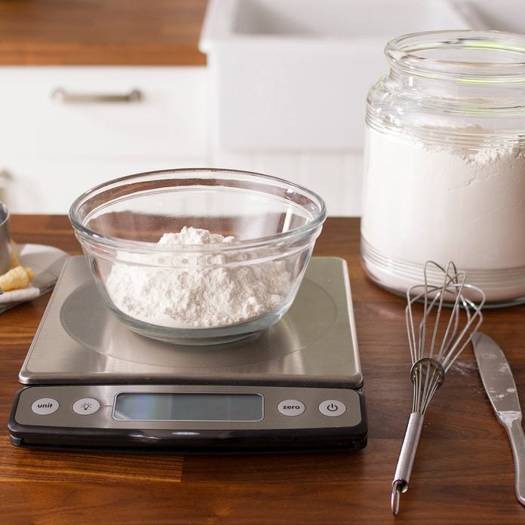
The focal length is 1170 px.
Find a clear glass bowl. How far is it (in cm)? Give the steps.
Location: (198, 265)
Edge pixels: (83, 250), (311, 250)
Size in the image = 311 - 83 = 228 px
Real size ~ 13.8 cm
Depth = focal length * real size / size in the image = 1170 * 13.8 / 228 = 70.8 cm
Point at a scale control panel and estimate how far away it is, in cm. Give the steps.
Location: (187, 415)
Edge pixels: (12, 415), (365, 418)
Size in the image = sqrt((365 - 12)**2 + (418 - 415)**2) = 353 px
Real size ~ 19.9 cm
Depth = focal length * real size / size in the image = 1170 * 19.9 / 353 = 66.0 cm
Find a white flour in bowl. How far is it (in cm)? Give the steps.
Location: (196, 286)
Edge pixels: (105, 284), (290, 286)
Size in the image = sqrt((290 - 105)**2 + (286 - 284)**2) = 185 px
Real size ~ 11.0 cm
Depth = focal length * real size / size in the image = 1170 * 11.0 / 185 = 69.6 cm
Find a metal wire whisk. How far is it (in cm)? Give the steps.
Location: (434, 349)
Edge pixels: (394, 514), (452, 263)
Size in the image = sqrt((452 - 394)**2 + (514 - 263)**2) = 258 px
Real size ~ 17.2 cm
Depth = focal length * real size / size in the image = 1170 * 17.2 / 258 = 78.0 cm
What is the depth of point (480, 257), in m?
0.801
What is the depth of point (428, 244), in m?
0.807
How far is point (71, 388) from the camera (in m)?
0.678
